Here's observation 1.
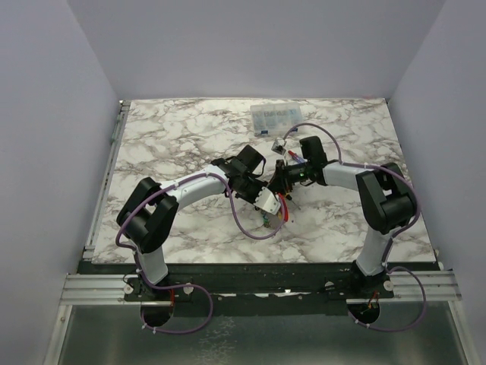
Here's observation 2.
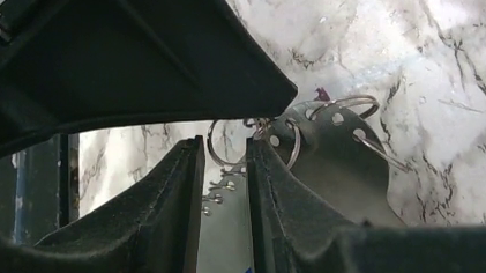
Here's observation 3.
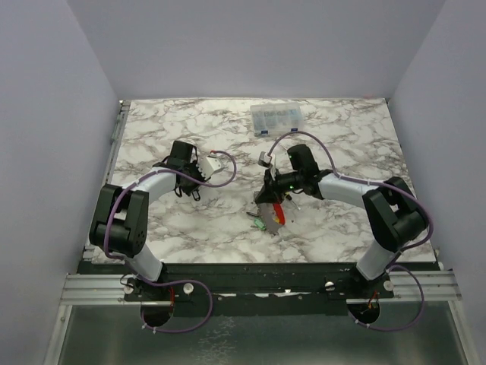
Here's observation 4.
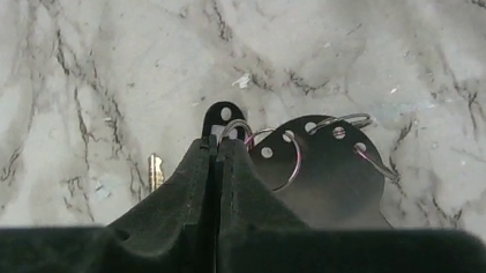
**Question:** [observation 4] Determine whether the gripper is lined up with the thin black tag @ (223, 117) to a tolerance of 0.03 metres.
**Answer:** No.

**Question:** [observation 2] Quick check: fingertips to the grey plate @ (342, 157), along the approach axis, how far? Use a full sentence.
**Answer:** The axial distance from the jaws to the grey plate @ (342, 157) is 0.008 metres.

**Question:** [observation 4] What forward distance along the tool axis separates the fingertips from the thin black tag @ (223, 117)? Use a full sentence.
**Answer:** Measured along the approach axis, the fingertips are short of the thin black tag @ (223, 117) by 0.053 metres.

